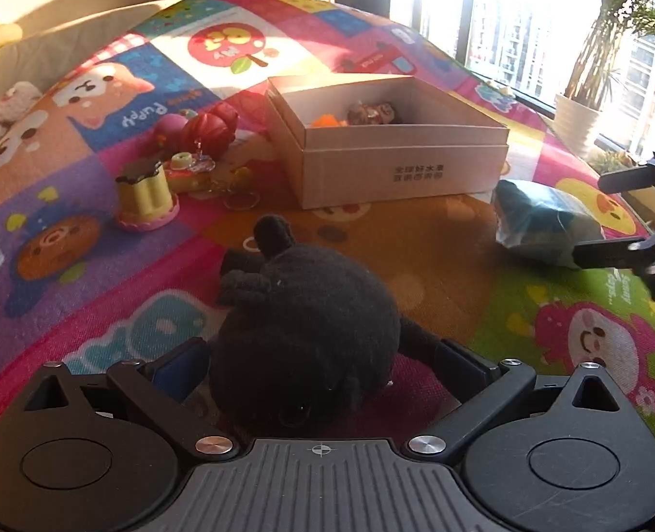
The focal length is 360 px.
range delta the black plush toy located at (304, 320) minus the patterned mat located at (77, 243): -12.0 cm
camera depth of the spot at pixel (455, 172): 29.8 cm
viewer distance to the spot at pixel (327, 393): 11.6 cm
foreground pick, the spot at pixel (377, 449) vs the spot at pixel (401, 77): The spot at pixel (377, 449)
